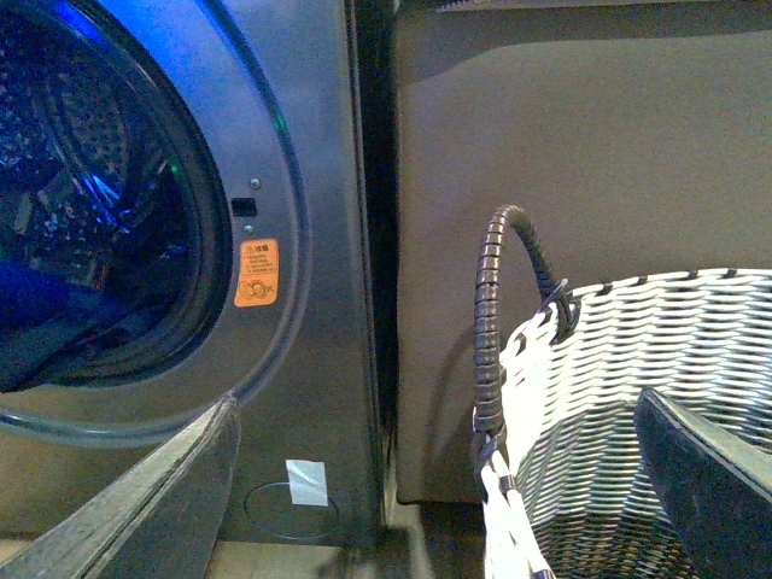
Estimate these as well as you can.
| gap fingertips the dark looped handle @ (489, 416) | 10.8 centimetres. |
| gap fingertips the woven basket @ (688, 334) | 34.9 centimetres. |
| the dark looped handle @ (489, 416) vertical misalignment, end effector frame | Down 7.3 centimetres. |
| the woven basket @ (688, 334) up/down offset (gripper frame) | Down 14.1 centimetres. |
